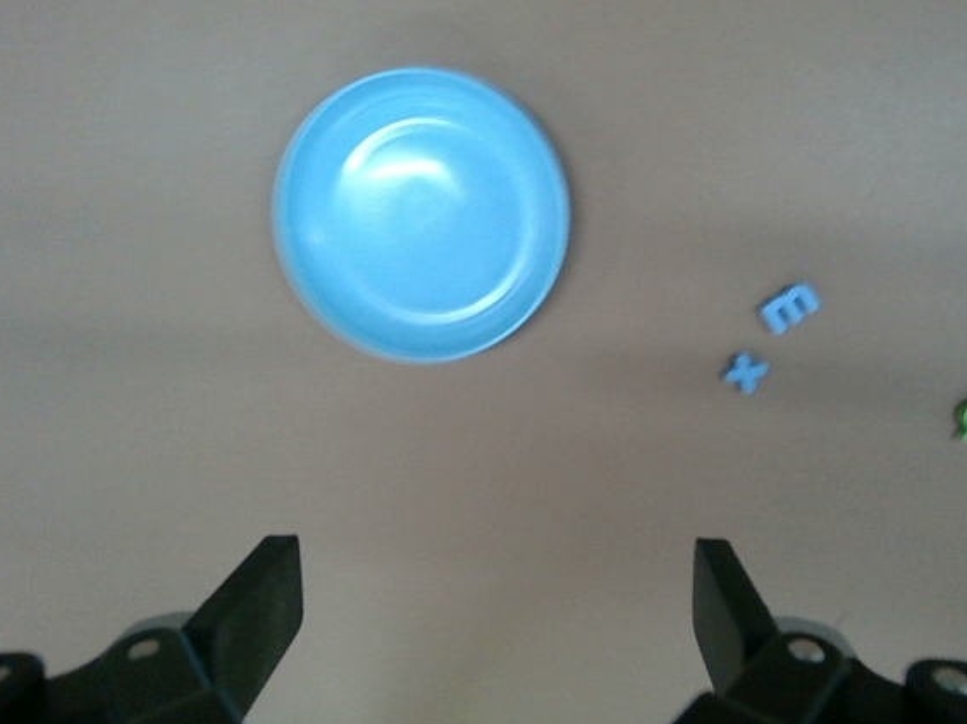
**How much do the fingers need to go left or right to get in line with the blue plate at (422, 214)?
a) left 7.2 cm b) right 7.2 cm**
a

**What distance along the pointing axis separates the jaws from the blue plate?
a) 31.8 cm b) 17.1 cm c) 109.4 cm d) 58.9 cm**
a

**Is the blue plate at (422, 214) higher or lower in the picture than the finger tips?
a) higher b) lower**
a

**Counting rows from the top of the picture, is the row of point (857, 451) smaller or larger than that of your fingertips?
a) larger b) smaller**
b

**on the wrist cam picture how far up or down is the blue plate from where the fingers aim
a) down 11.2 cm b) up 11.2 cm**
b

